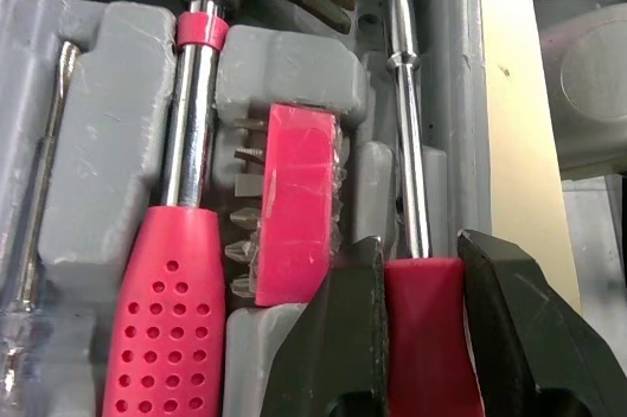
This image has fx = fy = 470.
Tell me the distance between the screwdriver and the hammer. [inches] Answer: 2.0 in
The pink bit holder: how wide? [inches] Answer: 0.6 in
